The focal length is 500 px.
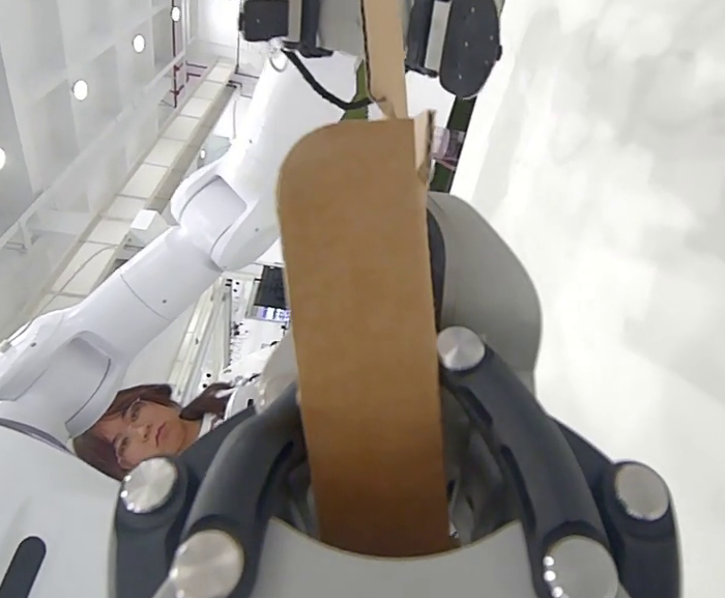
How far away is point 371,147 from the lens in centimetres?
7.8

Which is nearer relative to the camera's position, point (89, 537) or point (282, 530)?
point (282, 530)

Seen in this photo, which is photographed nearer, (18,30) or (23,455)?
(23,455)

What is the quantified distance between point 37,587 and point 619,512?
1.632 feet

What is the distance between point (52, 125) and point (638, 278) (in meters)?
6.169

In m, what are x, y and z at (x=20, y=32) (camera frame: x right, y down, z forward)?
(-3.128, -2.400, 4.403)

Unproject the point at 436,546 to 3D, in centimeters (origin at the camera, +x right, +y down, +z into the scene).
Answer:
(1.4, 4.4, 9.3)

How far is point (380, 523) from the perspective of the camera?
0.092m

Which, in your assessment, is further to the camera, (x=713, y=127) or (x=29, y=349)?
(x=29, y=349)

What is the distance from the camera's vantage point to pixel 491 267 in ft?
0.358

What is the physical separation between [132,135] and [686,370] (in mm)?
6956

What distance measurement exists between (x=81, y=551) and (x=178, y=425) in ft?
2.116

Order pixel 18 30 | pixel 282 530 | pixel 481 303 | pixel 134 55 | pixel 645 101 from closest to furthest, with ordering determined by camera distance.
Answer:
1. pixel 282 530
2. pixel 481 303
3. pixel 645 101
4. pixel 18 30
5. pixel 134 55

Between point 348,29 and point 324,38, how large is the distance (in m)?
0.015

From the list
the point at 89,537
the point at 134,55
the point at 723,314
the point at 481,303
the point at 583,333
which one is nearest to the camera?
the point at 481,303

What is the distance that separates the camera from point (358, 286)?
0.268ft

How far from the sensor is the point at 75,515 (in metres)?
0.475

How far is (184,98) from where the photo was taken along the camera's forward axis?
256.93 inches

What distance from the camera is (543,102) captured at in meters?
0.423

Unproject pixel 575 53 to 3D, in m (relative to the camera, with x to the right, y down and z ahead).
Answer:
(0.175, -0.202, 0.362)

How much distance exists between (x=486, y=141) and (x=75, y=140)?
6120 mm

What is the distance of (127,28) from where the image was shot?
218.76 inches

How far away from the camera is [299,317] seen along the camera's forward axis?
0.276 ft
